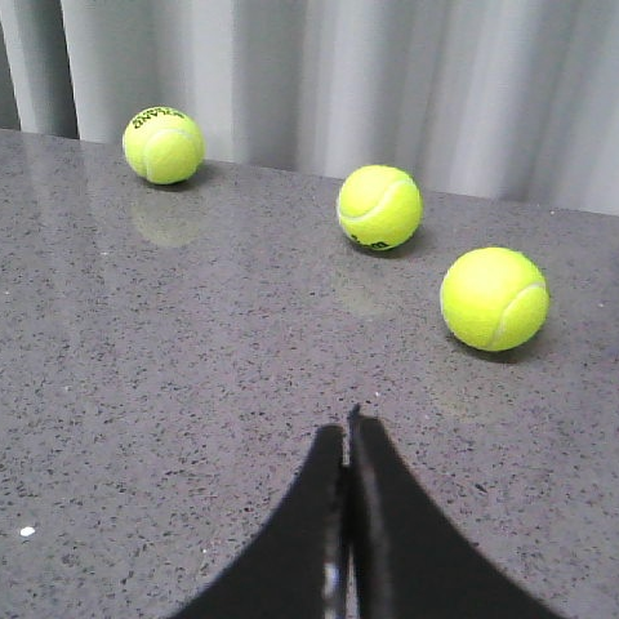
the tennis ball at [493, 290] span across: 0.066 m
